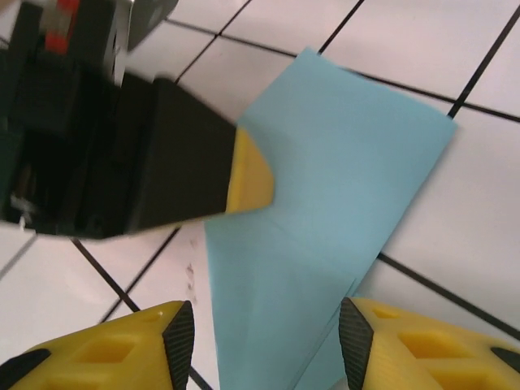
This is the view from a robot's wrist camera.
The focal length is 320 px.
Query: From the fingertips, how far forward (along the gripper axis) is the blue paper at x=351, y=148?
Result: 4.4 inches
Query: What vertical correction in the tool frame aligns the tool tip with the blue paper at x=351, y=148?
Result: Up by 0.6 inches
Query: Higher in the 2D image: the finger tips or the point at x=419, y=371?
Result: The finger tips
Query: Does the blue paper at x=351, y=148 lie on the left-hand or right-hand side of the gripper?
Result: Right
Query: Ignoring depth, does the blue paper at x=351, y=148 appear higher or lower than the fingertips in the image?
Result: Higher
